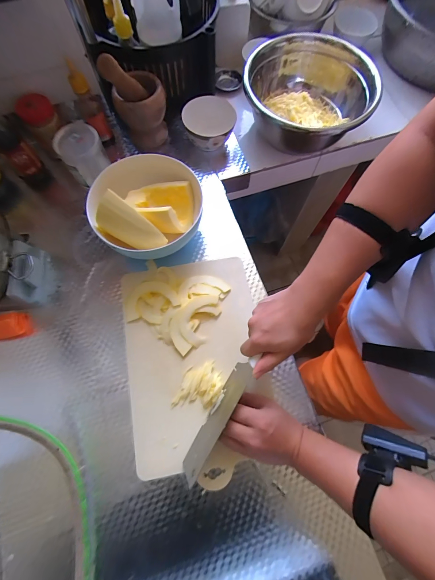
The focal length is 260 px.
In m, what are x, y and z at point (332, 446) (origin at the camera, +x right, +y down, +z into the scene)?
(0.155, 0.211, 0.355)

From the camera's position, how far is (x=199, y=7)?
534 millimetres

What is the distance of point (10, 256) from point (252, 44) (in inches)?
27.59

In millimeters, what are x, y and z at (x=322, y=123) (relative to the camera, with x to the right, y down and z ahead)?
(232, -370, 584)

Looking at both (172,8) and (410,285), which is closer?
(410,285)

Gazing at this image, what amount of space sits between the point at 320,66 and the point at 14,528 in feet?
3.19

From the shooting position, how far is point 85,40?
47.3cm

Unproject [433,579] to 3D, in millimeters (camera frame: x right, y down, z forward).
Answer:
(186, 249, 226)

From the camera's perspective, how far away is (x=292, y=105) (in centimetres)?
56.3

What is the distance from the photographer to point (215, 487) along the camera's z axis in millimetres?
405

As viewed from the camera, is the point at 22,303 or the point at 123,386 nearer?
the point at 22,303

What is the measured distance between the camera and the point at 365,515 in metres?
0.30

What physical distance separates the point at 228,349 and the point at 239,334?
34 mm

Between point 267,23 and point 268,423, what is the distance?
0.87 m

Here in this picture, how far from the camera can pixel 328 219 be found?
3.698ft

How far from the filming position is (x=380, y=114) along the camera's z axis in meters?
0.58

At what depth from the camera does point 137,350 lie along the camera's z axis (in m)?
0.46

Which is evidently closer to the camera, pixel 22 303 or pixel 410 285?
pixel 410 285

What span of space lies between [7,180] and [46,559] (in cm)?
68.9

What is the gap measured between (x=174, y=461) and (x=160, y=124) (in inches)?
25.81

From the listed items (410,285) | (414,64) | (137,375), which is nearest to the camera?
(410,285)

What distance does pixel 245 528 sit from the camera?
0.63m

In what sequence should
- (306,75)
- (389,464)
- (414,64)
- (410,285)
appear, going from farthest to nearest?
1. (414,64)
2. (306,75)
3. (410,285)
4. (389,464)
